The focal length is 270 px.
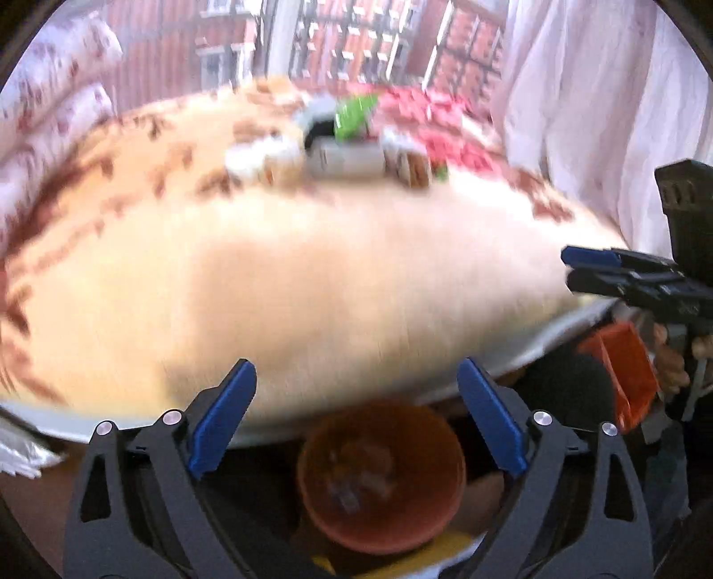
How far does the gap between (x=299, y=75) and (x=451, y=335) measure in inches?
30.24

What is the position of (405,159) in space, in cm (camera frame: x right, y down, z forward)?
(5.8, -16.3, 31.2)

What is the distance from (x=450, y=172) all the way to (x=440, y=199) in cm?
12.2

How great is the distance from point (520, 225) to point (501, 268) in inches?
5.08

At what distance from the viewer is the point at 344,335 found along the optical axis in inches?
6.34

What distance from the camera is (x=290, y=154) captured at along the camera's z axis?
0.264 metres

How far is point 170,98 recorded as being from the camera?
50.0 centimetres

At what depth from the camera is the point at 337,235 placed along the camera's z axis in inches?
8.23

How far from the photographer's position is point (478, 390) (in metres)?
0.095

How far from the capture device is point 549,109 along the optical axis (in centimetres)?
48.0

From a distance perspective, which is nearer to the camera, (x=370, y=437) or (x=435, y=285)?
(x=435, y=285)

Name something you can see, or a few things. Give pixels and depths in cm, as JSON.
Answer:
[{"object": "bed", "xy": [312, 276], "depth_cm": 17.8}, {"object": "orange bin", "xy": [381, 475], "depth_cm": 46.4}]

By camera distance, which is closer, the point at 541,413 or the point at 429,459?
the point at 541,413

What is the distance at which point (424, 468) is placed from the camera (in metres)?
0.416

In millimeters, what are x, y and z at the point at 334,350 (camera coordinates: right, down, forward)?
(-14, 36, 157)

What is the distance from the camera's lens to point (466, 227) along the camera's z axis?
0.259 meters

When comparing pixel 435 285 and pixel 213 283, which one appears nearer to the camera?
pixel 213 283

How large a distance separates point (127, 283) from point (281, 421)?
0.454 ft
